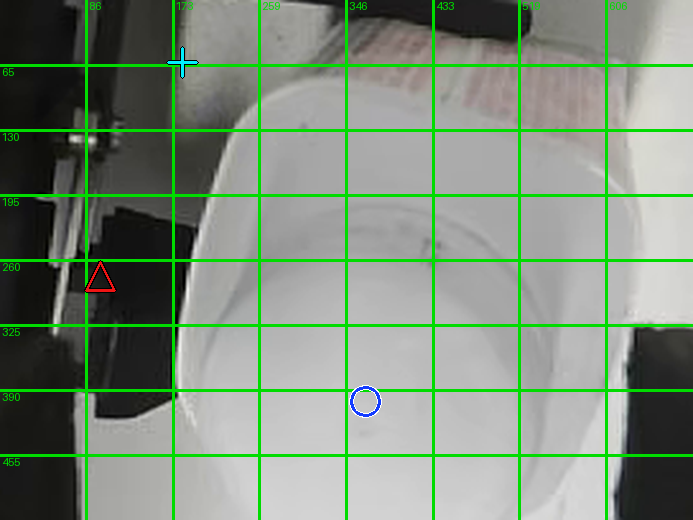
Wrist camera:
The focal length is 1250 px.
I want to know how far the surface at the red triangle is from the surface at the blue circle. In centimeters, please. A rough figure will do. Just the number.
10

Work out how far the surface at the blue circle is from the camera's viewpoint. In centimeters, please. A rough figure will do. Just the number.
14

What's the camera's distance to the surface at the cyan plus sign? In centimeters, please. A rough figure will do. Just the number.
26

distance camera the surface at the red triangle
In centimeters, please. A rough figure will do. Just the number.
23

